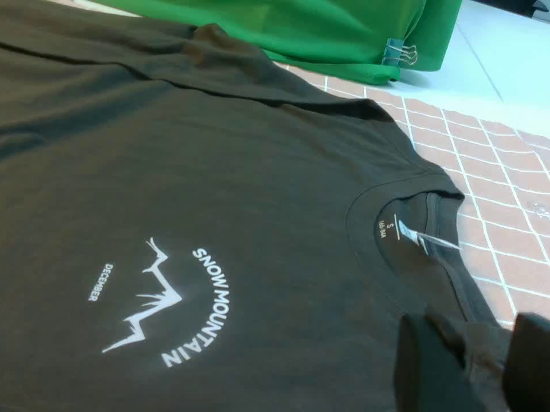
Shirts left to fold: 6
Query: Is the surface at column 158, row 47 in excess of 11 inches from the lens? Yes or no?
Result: yes
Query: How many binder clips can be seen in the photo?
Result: One
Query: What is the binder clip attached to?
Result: the green cloth
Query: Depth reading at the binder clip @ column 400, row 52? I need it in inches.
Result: It's about 21.6 inches away.
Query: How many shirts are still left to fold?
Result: 6 shirts
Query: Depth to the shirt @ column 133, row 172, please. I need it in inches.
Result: 14.5 inches or so.
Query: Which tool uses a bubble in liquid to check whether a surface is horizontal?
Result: a spirit level
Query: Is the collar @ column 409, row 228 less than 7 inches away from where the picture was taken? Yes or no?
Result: no
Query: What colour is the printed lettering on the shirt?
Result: white
